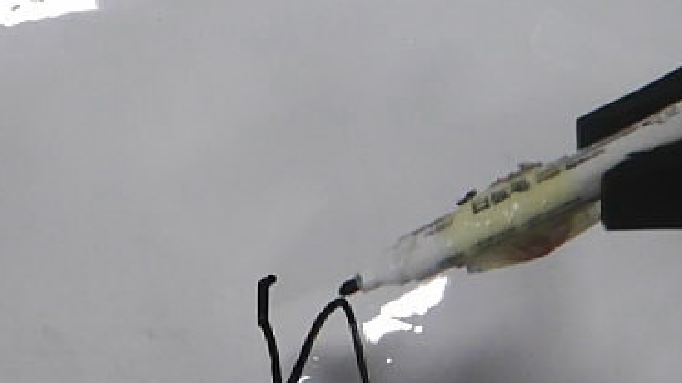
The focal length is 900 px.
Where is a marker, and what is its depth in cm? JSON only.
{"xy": [538, 207], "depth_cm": 26.6}
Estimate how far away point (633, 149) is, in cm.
25.7
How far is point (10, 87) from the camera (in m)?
0.282
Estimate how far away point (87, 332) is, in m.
0.276
